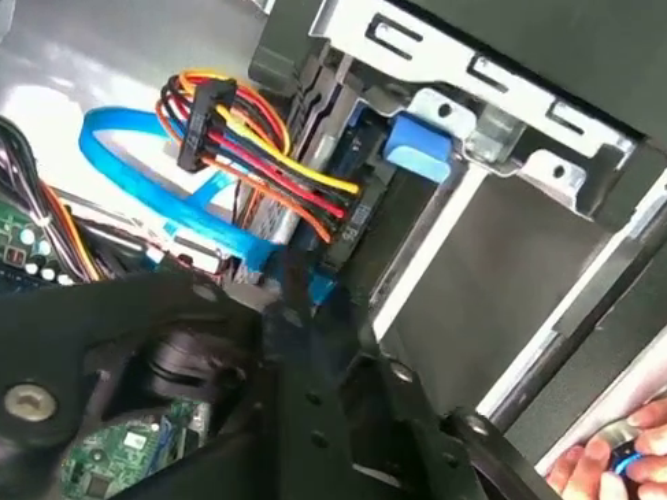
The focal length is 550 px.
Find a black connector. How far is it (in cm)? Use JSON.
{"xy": [215, 93], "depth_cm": 13.9}
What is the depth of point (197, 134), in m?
0.14
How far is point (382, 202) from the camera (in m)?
0.15
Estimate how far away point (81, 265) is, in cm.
24.5
